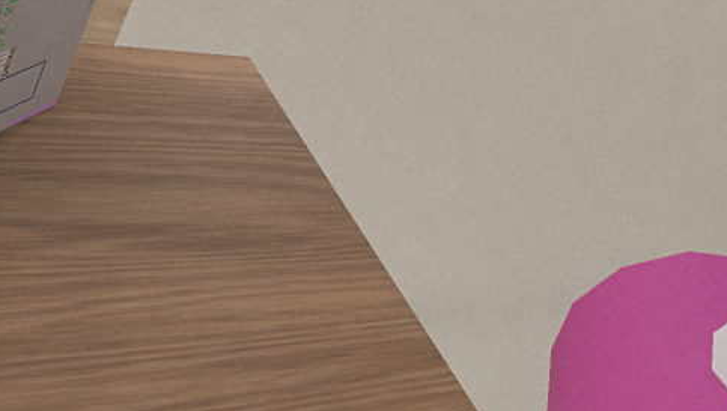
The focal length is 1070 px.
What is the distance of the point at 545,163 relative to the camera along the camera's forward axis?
243.5cm

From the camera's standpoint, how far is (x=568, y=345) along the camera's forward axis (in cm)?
38.7

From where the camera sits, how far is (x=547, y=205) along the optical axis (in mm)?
2296

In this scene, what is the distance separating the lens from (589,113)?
9.015 feet

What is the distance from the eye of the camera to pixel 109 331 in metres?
0.53

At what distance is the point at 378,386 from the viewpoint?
60.0 cm

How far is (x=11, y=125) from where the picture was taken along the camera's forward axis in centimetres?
61.1
